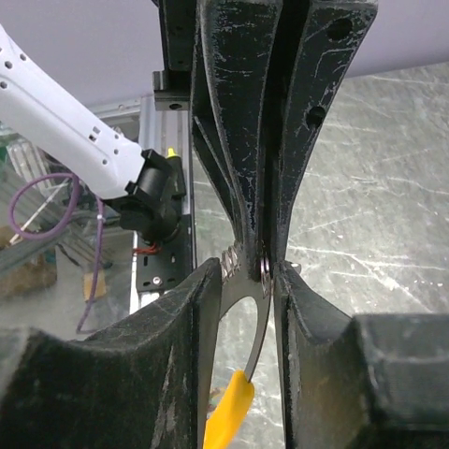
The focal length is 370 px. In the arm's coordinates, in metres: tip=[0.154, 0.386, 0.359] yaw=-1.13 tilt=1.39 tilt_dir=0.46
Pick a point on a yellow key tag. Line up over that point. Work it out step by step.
Yellow key tag: at (224, 423)
Spot straight below the gripper: (259, 281)
Error right in the picture: about -0.016 m
Error up in the picture: about -0.057 m
Picture right, in the arm's axes = (cos(yaw), sin(yaw)) = (cos(-1.13), sin(-1.13)) = (0.427, -0.904)
Picture up, in the arm's axes = (-sin(yaw), cos(yaw)) = (0.904, 0.427)
Move = error right * picture right + error up * picture up = -0.016 * (0.427, -0.904) + (-0.057) * (0.904, 0.427) = (-0.058, -0.010) m
New position = tip + move = (0.154, 0.386) + (-0.058, -0.010) = (0.096, 0.376) m
Distance to move = sqrt((-0.058)^2 + (-0.010)^2) = 0.059 m
Already lined up (within 0.02 m)? 0.059 >= 0.02, so no
